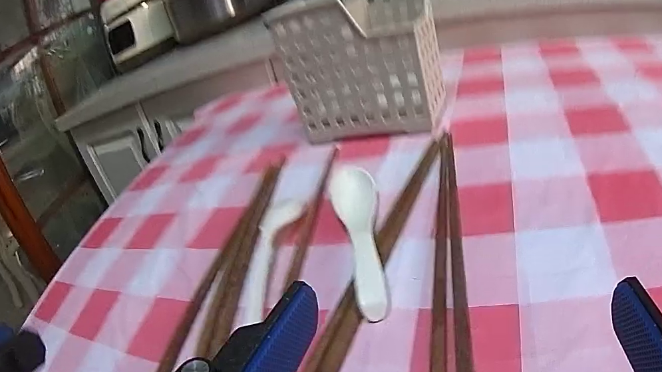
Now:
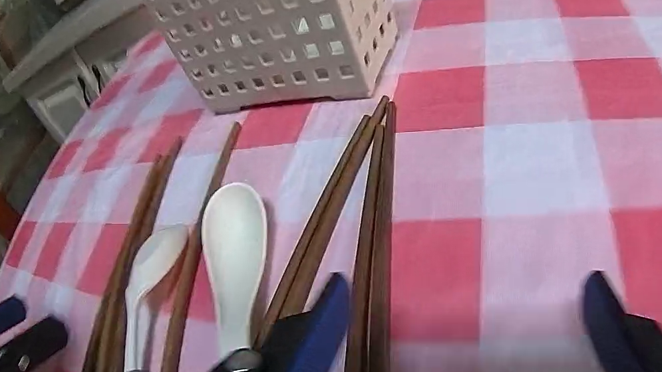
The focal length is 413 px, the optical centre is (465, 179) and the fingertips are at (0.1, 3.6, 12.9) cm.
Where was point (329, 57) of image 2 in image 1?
[410, 102]
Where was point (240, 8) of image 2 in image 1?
[353, 66]
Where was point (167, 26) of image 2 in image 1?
[292, 74]
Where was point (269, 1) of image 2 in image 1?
[374, 63]
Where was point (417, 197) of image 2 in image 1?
[469, 204]
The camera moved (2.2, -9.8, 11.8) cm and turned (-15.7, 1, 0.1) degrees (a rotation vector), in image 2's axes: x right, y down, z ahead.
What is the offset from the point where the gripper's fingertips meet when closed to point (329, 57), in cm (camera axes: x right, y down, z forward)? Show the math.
Same point in image 1: (410, 102)
Lens distortion: too large to triangulate
Depth ≈ 22.4 cm
Right of the camera ≈ -8.0 cm
Down from the camera ≈ -7.1 cm
From the fingertips = (right, down, depth) - fingertips = (-8.0, -7.1, 22.4) - (0.1, 3.6, 12.9) = (-8.1, -10.7, 9.5) cm
Between the fingers? no
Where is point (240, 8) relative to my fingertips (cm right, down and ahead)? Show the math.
Same point in image 1: (353, 66)
Lens distortion: too large to triangulate
Depth ≈ 19.8 cm
Right of the camera ≈ -13.1 cm
Down from the camera ≈ -9.9 cm
From the fingertips = (right, down, depth) - fingertips = (-13.1, -9.9, 19.8) - (0.1, 3.6, 12.9) = (-13.2, -13.5, 6.9) cm
Between the fingers? no
